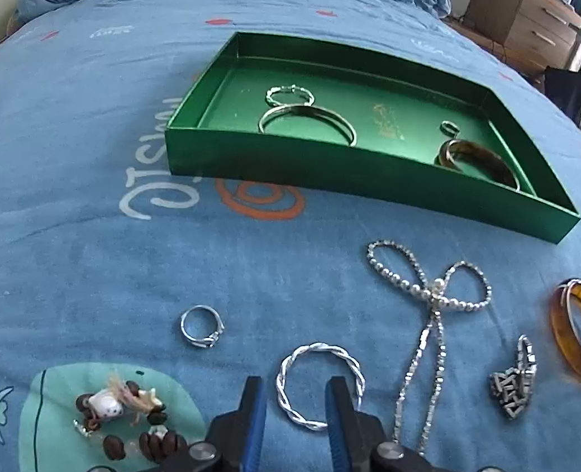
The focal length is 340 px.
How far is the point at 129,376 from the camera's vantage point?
13.0 centimetres

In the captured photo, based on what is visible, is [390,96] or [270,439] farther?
[390,96]

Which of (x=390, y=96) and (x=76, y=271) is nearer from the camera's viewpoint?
(x=76, y=271)

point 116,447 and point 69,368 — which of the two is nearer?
point 116,447

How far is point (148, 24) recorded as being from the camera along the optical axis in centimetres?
46.2

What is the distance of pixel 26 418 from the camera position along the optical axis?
10.7cm

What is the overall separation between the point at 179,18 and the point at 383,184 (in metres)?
0.511

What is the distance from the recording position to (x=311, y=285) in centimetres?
16.9

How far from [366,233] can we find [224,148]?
0.311 feet

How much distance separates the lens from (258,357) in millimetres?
144

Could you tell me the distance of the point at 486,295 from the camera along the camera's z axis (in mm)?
176

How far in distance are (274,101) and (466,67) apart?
46.1 cm

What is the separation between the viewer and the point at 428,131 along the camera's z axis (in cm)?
28.7

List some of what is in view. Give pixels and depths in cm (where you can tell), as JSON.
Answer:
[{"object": "shiny twisted metal bracelet", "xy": [300, 366]}, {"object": "green tray", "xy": [356, 181], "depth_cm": 20.4}, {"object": "bed", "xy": [20, 198], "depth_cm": 18.7}]

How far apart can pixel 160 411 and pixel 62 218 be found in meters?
0.135

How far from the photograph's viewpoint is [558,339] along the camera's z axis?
162mm

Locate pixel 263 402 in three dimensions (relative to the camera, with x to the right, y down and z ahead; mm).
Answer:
(-9, 55, 105)

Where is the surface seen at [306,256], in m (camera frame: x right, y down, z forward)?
(0.008, 0.010, 0.179)
